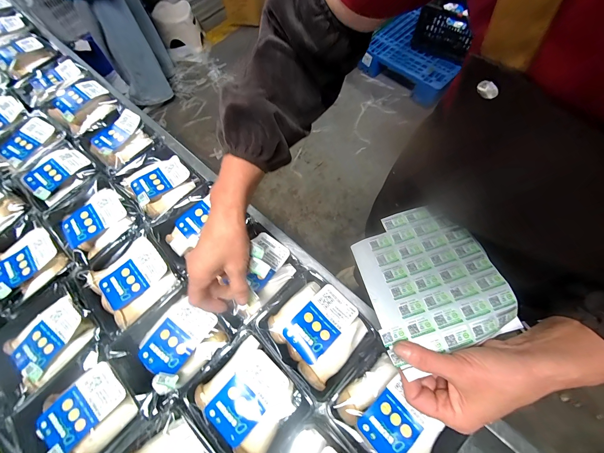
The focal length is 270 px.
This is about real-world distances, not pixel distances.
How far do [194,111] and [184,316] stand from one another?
165.6 centimetres

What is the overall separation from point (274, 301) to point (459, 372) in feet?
0.794

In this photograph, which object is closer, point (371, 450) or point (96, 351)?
point (371, 450)

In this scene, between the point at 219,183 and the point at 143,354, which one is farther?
the point at 143,354

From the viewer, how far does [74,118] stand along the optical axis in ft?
1.786

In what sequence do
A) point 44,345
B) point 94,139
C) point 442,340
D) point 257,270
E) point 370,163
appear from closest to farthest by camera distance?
point 442,340 < point 257,270 < point 44,345 < point 94,139 < point 370,163

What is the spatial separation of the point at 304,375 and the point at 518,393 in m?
0.234

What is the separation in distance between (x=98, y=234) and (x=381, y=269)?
44.2 centimetres

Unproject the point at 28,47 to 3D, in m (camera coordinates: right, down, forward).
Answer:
(-0.647, -0.423, 0.633)

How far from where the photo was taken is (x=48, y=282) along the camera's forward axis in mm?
415

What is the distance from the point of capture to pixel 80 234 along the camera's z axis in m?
0.428

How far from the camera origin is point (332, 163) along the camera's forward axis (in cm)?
148.5

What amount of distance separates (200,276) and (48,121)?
54.8 cm

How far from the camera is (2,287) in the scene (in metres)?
0.416

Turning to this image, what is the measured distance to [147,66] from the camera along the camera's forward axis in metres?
1.519

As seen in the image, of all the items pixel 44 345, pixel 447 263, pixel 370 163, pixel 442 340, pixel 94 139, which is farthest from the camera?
pixel 370 163

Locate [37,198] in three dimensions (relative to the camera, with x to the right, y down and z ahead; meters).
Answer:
(-0.454, -0.048, 0.459)

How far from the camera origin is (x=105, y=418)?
1.129 ft

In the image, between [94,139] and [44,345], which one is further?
[94,139]

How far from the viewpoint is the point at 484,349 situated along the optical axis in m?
0.241

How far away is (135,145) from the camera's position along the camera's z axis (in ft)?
1.720

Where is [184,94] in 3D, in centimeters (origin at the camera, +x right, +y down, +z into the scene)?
(-75.8, -85.3, 172.8)

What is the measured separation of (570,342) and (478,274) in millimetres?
85
